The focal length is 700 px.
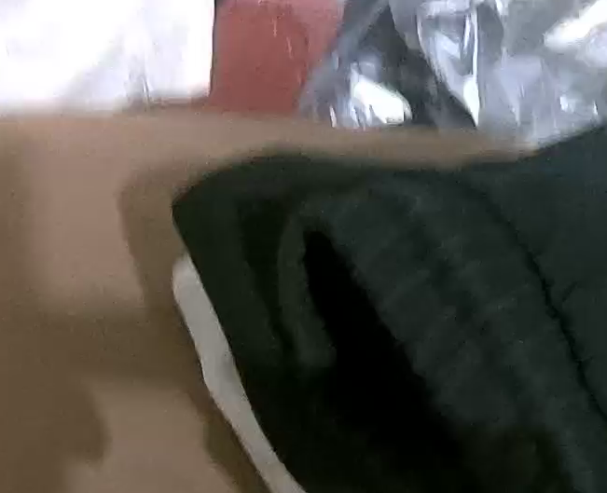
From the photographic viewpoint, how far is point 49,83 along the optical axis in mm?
373

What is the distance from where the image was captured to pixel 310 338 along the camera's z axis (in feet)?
0.668

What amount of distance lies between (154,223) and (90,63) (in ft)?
0.456

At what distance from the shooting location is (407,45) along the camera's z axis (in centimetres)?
79.5

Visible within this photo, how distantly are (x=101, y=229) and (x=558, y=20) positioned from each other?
30.02 inches

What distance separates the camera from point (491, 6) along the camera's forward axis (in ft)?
2.624

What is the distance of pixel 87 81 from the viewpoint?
38.4cm

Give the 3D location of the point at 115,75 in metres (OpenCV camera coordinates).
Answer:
(-0.111, -0.103, 0.392)

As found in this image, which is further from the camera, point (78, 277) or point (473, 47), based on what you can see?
point (473, 47)

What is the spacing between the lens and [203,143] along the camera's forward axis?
357 mm

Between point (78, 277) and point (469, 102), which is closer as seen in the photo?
point (78, 277)

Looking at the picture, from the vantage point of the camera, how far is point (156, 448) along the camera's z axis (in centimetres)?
22.3

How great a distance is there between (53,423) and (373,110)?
661 mm

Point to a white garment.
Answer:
[234, 378]

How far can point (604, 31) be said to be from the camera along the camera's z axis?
2.883ft

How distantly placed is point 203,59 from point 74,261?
19.4cm

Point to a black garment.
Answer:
(570,341)

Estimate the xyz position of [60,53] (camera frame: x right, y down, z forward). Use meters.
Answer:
(-0.140, -0.115, 0.374)
